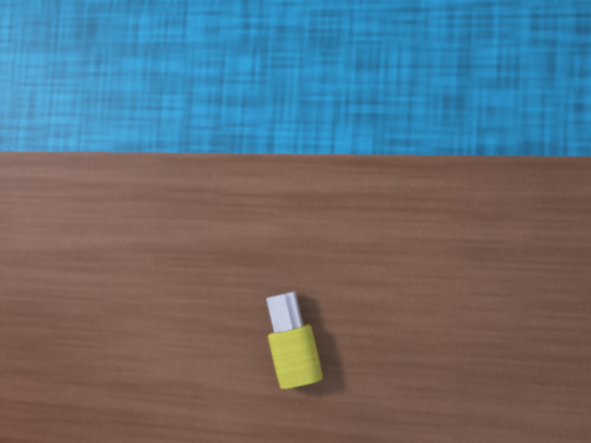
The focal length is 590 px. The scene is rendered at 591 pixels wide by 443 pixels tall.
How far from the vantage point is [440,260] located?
24.9cm

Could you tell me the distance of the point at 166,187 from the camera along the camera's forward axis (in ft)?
0.88

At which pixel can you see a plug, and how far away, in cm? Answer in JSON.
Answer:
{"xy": [292, 344], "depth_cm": 24.3}

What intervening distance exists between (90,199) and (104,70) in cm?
6.2

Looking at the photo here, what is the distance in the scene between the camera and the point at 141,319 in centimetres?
26.7

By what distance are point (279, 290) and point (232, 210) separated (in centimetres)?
4.1

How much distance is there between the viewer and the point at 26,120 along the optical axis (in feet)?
0.93

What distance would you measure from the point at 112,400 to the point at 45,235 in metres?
0.08

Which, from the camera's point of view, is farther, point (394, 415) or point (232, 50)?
point (232, 50)

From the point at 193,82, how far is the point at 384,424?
172mm

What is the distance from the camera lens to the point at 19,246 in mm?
279

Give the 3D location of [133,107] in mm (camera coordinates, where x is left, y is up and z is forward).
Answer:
(76, 54, 275)

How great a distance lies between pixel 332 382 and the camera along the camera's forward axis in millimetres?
252

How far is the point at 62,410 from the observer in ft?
0.89

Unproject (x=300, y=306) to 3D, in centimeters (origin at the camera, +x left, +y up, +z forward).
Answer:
(-0.2, -3.7, 25.6)

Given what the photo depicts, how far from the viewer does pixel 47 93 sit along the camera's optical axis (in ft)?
0.93
